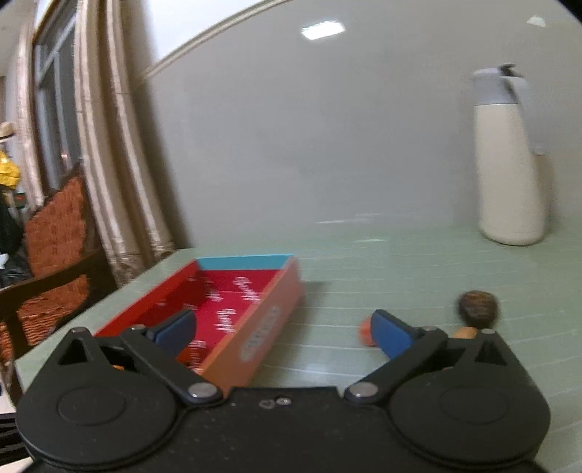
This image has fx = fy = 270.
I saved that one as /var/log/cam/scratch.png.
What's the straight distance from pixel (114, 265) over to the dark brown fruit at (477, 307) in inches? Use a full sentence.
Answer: Pixel (114, 265) and the dark brown fruit at (477, 307) sit about 33.8 inches from each other.
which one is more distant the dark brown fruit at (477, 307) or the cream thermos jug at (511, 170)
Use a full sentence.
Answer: In this photo, of the dark brown fruit at (477, 307) and the cream thermos jug at (511, 170), the more distant one is the cream thermos jug.
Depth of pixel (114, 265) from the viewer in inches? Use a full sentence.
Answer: Along the camera's viewing axis, pixel (114, 265) is 27.4 inches out.
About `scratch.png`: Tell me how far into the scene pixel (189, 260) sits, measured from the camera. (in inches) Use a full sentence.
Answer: The depth at pixel (189, 260) is 24.1 inches.
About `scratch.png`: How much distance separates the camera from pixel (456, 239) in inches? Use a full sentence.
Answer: Pixel (456, 239) sits 15.7 inches from the camera.
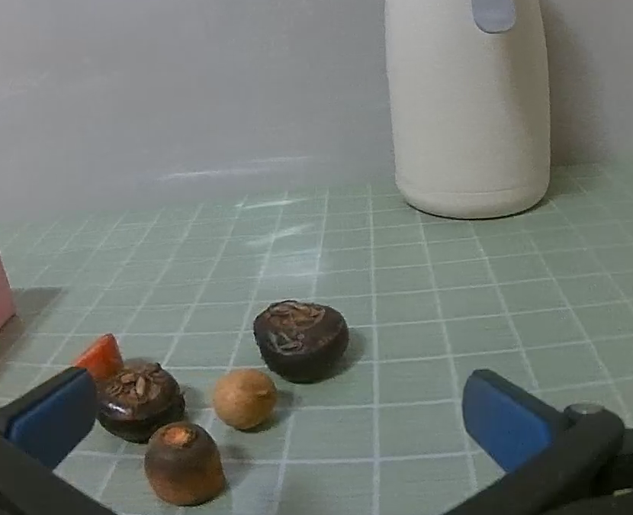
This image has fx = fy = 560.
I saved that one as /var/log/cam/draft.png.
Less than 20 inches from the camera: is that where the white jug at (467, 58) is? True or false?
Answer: True
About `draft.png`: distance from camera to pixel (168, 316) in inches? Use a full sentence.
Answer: Pixel (168, 316) appears at a camera distance of 13.5 inches.
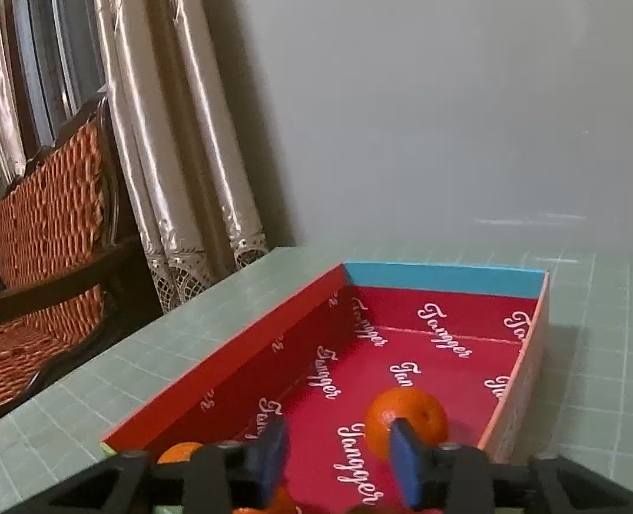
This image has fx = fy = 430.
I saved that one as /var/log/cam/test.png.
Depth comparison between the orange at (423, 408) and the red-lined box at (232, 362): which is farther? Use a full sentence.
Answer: As for the orange at (423, 408) and the red-lined box at (232, 362), the farther away is the red-lined box.
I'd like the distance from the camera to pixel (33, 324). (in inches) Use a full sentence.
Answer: The estimated depth of pixel (33, 324) from the camera is 52.2 inches.
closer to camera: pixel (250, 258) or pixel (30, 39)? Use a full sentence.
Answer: Between pixel (250, 258) and pixel (30, 39), the one more in the foreground is pixel (250, 258).
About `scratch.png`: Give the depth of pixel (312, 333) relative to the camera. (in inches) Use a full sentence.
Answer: The distance between the camera and pixel (312, 333) comes out to 11.0 inches.
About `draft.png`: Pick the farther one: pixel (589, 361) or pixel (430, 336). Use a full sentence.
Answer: Of the two, pixel (589, 361) and pixel (430, 336), the farther is pixel (430, 336).
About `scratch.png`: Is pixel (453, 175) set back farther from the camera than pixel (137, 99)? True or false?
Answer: False
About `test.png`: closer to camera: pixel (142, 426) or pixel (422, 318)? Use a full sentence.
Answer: Of pixel (142, 426) and pixel (422, 318), the one in front from the camera's view is pixel (142, 426).
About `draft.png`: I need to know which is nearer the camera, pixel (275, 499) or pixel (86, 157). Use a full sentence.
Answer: Comparing pixel (275, 499) with pixel (86, 157), the nearer to the camera is pixel (275, 499).
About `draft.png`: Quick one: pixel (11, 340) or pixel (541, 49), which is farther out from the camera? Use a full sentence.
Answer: Of the pair pixel (541, 49) and pixel (11, 340), the one farther out is pixel (541, 49).
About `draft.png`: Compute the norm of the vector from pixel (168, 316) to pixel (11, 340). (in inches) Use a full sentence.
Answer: The distance from pixel (168, 316) to pixel (11, 340) is 4.3 inches.
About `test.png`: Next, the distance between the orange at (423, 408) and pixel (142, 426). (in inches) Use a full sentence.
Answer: The straight-line distance between the orange at (423, 408) and pixel (142, 426) is 5.8 inches.
